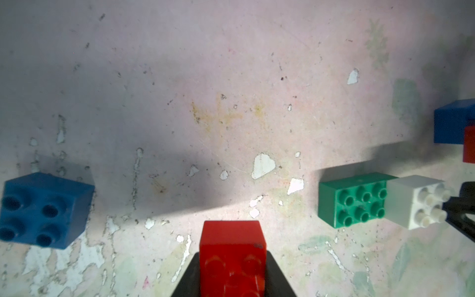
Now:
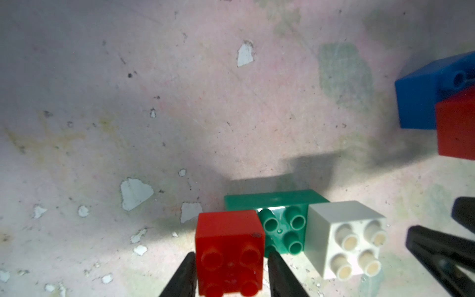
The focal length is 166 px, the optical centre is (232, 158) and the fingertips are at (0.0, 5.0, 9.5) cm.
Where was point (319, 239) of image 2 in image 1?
[401, 203]
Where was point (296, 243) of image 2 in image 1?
[381, 209]
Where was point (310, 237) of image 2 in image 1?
[390, 204]
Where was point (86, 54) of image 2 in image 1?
[259, 59]
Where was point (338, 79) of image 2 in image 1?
[402, 103]
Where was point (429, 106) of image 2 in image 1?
[458, 128]
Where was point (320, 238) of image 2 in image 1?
[402, 202]
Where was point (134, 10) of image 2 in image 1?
[295, 36]
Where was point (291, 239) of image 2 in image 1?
[376, 207]
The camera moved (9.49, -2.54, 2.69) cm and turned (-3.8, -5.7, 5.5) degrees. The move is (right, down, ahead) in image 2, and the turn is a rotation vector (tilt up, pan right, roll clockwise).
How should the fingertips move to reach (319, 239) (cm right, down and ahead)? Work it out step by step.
Same point in image 1: (401, 203)
Lens distortion: small
Corrected for the turn = (401, 203) rotated by (3.8, 5.7, -5.5) degrees = (439, 177)
Shift in x = 439 - 319 = 120 px
Pixels from centre = 439 - 232 = 207 px
Depth = (focal length * move right - pixels from centre * move ahead) / shift = (166 * 9.49 - 207 * 2.69) / 120 = (1575.34 - 556.83) / 120 = 1018.51 / 120 = 8.5 cm
Right of the camera ≈ 4.5 cm
Down from the camera ≈ 3.9 cm
Offset = (right, down, depth) - fingertips = (4.5, 3.9, 8.5) - (0.0, 5.0, 9.5) = (4.5, -1.1, -1.0) cm
If I closed now, would that point be between the fingertips? maybe
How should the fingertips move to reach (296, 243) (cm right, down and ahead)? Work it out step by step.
Same point in image 1: (381, 209)
Lens distortion: small
Corrected for the turn = (381, 209) rotated by (3.8, 5.7, -5.5) degrees = (415, 185)
Shift in x = 415 - 296 = 119 px
Pixels from centre = 415 - 232 = 183 px
Depth = (focal length * move right - pixels from centre * move ahead) / shift = (166 * 9.49 - 183 * 2.69) / 119 = (1575.34 - 492.27) / 119 = 1083.07 / 119 = 9.1 cm
Right of the camera ≈ 3.6 cm
Down from the camera ≈ 4.4 cm
Offset = (right, down, depth) - fingertips = (3.6, 4.4, 9.1) - (0.0, 5.0, 9.5) = (3.6, -0.6, -0.4) cm
If I closed now, would that point be between the fingertips? maybe
